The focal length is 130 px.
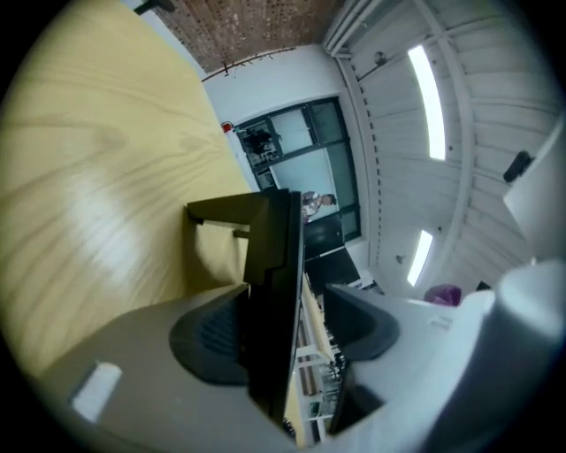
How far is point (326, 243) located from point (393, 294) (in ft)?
11.052

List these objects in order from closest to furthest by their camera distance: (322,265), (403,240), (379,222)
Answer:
(322,265)
(403,240)
(379,222)

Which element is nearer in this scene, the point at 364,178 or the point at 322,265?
the point at 322,265

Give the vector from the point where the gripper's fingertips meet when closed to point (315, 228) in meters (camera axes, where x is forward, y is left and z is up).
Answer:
(0.967, -0.252, 0.002)

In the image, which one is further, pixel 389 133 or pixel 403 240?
pixel 403 240

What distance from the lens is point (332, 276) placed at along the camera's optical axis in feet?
3.517

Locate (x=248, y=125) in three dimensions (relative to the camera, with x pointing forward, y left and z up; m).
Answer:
(2.065, 0.645, 1.765)

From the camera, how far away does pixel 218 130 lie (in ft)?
0.905

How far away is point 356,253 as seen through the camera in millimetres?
3284

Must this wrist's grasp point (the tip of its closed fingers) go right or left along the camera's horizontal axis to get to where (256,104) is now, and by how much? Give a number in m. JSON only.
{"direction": "left", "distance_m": 0.431}

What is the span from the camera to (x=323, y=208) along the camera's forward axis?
2.989 metres

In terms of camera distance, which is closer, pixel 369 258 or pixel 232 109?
pixel 232 109

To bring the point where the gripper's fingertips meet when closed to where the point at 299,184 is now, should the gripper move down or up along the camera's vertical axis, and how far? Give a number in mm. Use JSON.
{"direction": "up", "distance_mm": 835}

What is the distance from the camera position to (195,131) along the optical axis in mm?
158

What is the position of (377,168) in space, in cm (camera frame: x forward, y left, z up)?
(224.1, -186.6, 107.7)

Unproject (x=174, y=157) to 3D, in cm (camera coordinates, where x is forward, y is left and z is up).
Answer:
(10.7, 11.2, 6.6)

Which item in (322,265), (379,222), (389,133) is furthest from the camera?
(379,222)

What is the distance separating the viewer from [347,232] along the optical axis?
11.070 feet

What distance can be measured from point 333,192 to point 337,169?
0.509 m

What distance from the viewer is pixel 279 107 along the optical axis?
1.830 m

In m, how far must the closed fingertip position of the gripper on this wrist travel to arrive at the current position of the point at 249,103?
2.544

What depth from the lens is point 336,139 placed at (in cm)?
237.1

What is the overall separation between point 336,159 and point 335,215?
2.082 meters

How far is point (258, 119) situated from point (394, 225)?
332.8cm

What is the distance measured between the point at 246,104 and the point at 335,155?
192.9 centimetres

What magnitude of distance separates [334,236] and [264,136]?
2.171 meters

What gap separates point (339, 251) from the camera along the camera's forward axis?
117.6 centimetres
